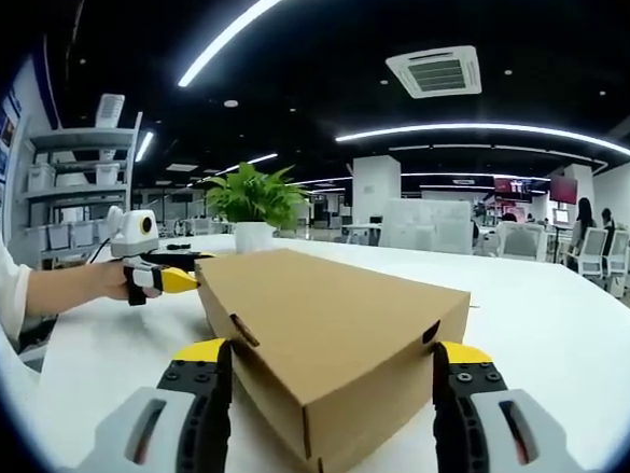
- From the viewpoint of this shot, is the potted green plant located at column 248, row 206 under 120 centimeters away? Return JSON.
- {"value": true}
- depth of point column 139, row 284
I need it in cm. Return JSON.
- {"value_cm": 22}
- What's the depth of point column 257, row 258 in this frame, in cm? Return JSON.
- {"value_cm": 29}
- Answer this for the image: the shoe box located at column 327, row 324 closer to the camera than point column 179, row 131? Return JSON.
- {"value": true}
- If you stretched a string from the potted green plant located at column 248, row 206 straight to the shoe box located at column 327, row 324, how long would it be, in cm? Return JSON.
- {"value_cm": 67}
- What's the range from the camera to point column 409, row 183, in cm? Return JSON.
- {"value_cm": 524}
